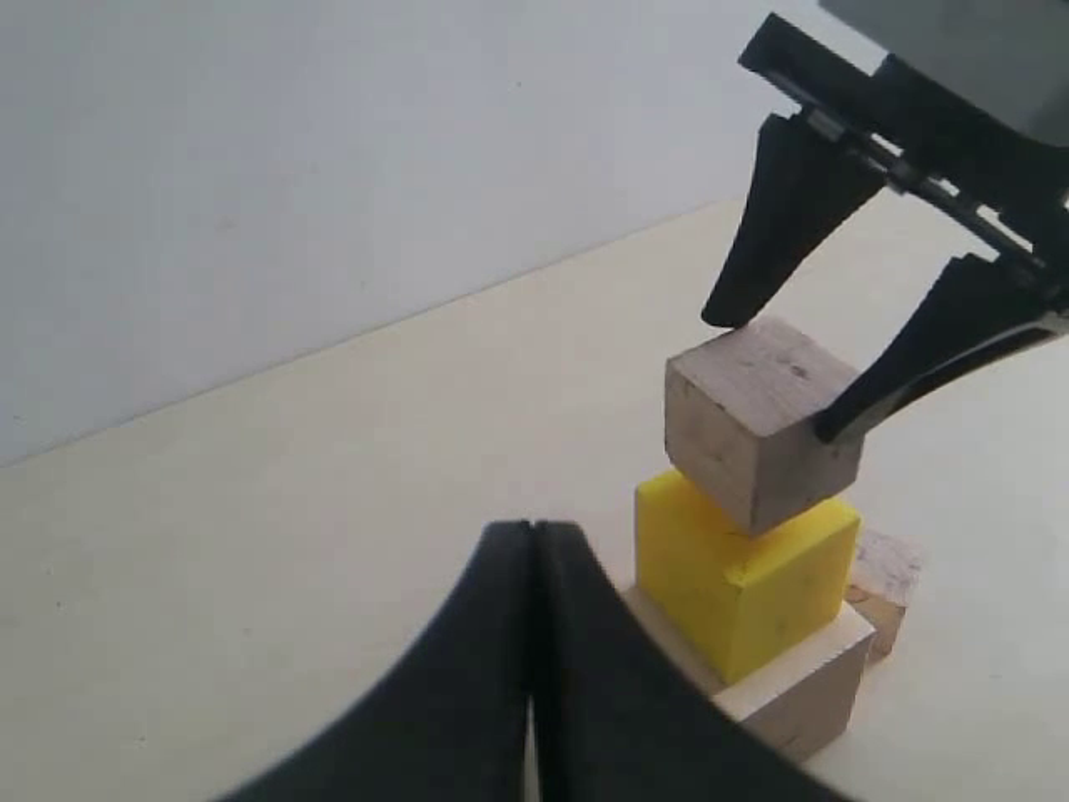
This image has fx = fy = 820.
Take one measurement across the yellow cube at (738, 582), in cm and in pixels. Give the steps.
Physical size ≈ 8.3 cm
Opposite edges: (636, 564), (840, 601)
Apparent size = sqrt((840 - 636)^2 + (601 - 564)^2) = 207 px
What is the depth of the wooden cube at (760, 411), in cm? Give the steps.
Physical size ≈ 6.8 cm
Opposite edges: (722, 335), (808, 507)
Apparent size = sqrt((808 - 722)^2 + (507 - 335)^2) = 192 px
Distance = focal length * physical size / apparent size = 820 * 6.8 / 192 = 29.0 cm
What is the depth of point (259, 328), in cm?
64.4
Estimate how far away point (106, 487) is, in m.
0.569
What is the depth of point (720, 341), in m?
0.298
